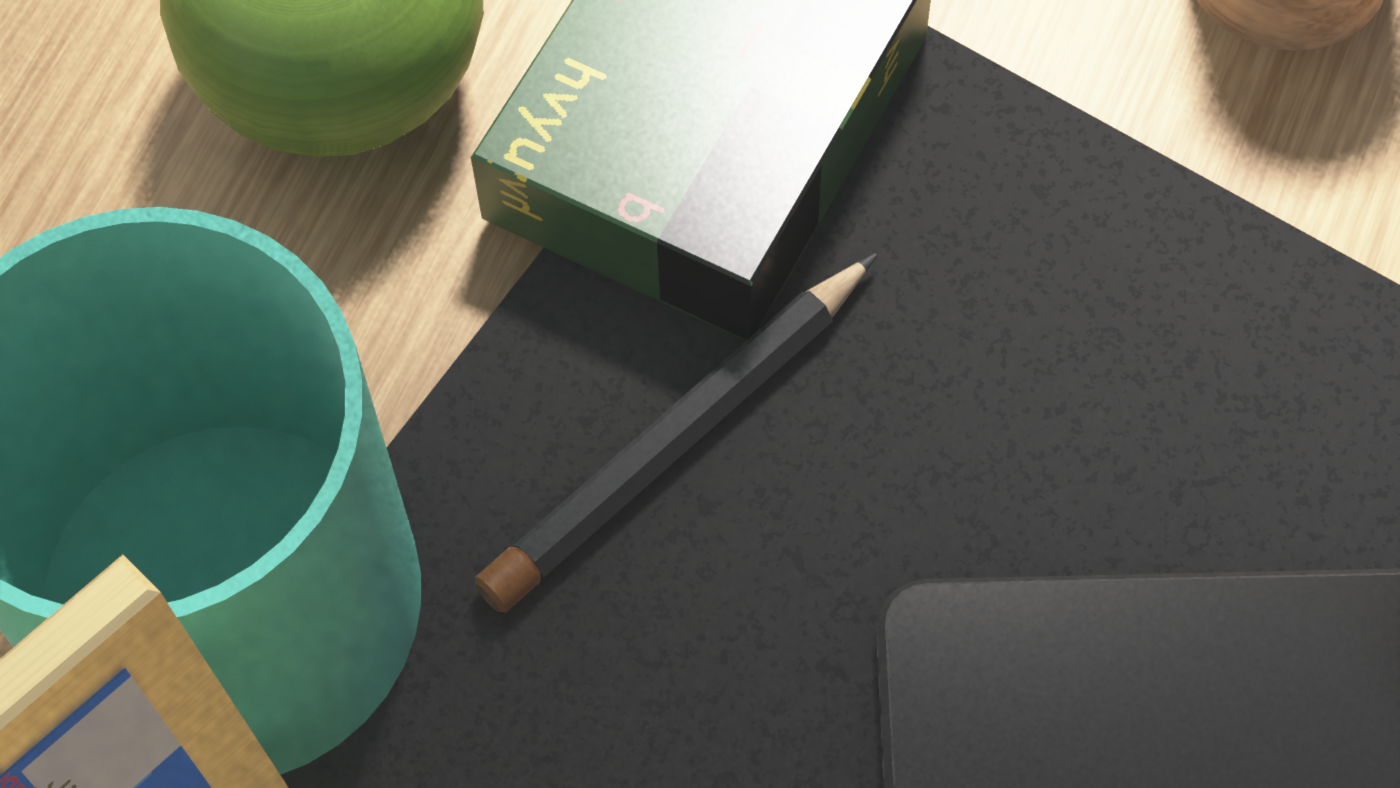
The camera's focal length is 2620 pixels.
### i need the depth for the pencil near (664, 441)
Round it.
56 cm

### Quick one: depth of the spot at (1057, 341)? Round it.
57 cm

### please estimate depth for the spot at (270, 226)
Round it.
59 cm

